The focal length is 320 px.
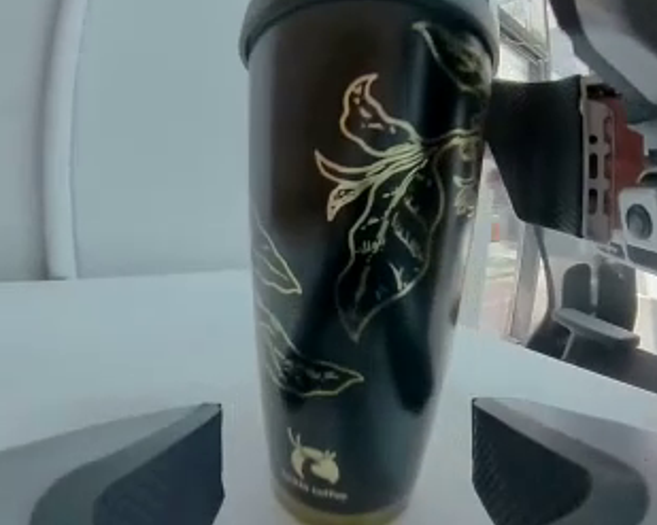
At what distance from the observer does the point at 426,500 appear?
0.389 ft

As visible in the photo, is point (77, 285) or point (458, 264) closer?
point (458, 264)

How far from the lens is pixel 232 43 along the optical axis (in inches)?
18.51

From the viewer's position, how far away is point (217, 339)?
27.6 centimetres

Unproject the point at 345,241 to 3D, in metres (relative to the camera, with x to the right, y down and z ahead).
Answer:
(0.004, -0.005, 0.076)

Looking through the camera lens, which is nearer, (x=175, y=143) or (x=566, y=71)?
(x=175, y=143)

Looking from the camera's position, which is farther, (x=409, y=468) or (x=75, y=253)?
(x=75, y=253)

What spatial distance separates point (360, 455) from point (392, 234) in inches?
2.77

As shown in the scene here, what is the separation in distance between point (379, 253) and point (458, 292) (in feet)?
0.107

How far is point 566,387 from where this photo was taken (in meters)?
0.198

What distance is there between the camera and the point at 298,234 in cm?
8.0

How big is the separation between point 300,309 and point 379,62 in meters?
0.064

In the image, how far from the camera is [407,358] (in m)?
0.086

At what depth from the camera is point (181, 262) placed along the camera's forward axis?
51.4cm

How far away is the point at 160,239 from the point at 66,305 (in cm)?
20.1

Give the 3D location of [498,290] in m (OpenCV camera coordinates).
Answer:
(0.892, 0.151, 1.558)

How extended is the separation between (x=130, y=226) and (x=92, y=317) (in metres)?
0.220

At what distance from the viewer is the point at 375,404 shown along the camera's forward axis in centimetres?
8.8

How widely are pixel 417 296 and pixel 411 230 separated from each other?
0.018m

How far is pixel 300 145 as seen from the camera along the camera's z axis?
0.243ft

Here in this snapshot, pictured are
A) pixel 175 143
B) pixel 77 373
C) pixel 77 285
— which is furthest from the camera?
pixel 175 143

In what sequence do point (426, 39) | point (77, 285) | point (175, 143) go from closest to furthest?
1. point (426, 39)
2. point (77, 285)
3. point (175, 143)

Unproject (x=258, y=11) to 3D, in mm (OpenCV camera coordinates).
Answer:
(-20, -68, 73)
